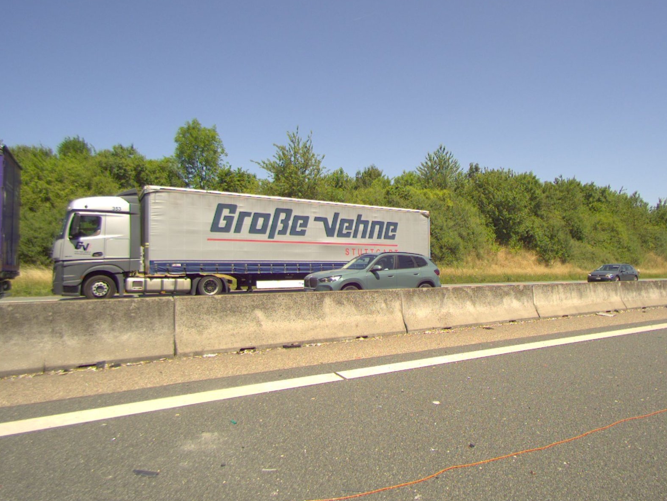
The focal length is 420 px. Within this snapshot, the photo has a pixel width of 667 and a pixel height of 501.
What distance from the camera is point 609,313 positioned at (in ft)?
33.3

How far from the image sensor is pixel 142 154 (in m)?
31.1

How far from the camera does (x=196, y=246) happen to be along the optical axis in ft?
54.5

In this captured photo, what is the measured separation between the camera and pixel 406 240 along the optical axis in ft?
71.3

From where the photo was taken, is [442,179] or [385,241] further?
[442,179]

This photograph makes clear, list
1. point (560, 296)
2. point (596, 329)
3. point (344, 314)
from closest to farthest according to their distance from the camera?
point (344, 314), point (596, 329), point (560, 296)

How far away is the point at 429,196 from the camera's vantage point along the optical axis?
4011 centimetres

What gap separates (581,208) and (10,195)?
66656 mm

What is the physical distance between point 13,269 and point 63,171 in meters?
2.54

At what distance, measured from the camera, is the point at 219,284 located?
55.9ft

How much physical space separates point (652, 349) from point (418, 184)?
143 ft

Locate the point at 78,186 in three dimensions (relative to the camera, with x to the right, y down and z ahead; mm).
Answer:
(-6514, -1572, 11248)

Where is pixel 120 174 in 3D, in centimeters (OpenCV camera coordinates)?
(-1388, -477, 2852)

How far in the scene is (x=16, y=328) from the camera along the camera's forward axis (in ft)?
17.2

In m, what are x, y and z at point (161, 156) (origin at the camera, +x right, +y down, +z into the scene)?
(-12.02, -6.34, 30.39)

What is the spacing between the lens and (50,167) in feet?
36.0

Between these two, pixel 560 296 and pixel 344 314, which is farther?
pixel 560 296

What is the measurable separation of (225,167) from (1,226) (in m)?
27.8

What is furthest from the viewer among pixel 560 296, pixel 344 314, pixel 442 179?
pixel 442 179

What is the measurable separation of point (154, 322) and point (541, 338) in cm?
620

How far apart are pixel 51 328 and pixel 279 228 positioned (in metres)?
13.1

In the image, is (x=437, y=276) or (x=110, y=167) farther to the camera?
(x=110, y=167)

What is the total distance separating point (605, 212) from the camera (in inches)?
2294
